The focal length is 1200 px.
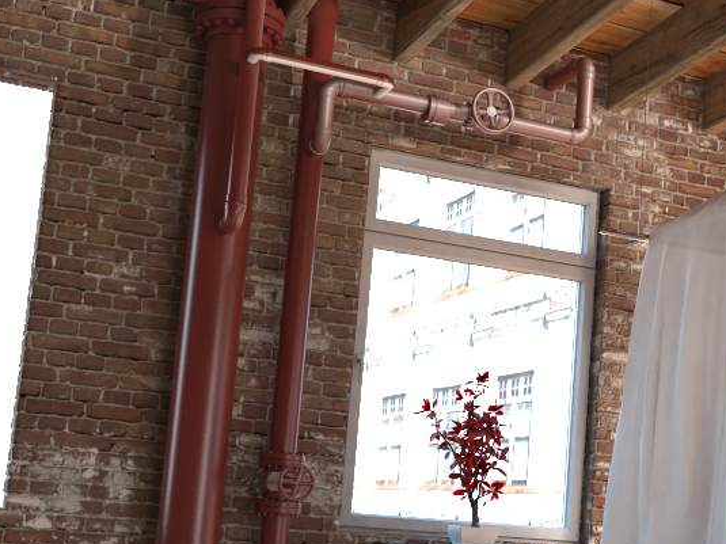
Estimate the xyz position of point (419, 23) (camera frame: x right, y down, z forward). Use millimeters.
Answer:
(254, -1109, 5461)

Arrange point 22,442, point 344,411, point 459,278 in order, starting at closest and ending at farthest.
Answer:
point 22,442 < point 344,411 < point 459,278

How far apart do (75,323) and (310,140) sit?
49.2 inches

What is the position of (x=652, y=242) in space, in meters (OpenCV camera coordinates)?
(1.09, -0.11, 4.48)

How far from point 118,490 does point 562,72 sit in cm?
285

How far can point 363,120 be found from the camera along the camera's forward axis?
5647mm

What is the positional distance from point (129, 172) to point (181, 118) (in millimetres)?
338

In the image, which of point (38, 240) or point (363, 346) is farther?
point (363, 346)

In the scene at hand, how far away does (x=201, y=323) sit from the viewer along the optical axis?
493 cm

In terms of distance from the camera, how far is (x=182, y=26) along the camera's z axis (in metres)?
5.42

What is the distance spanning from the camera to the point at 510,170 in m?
5.92

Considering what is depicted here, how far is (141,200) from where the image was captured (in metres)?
5.23

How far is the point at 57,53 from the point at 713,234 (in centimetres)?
284

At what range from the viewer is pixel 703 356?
4.05 meters

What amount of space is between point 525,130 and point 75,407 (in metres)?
2.33

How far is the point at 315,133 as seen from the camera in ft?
16.9

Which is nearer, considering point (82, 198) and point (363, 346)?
point (82, 198)

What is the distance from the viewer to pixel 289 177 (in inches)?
216

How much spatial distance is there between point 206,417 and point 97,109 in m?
1.42

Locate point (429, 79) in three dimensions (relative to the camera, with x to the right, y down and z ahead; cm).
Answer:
(32, -92, 580)

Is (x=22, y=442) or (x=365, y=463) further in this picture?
(x=365, y=463)

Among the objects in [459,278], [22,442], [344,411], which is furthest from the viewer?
[459,278]

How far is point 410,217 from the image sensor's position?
576cm
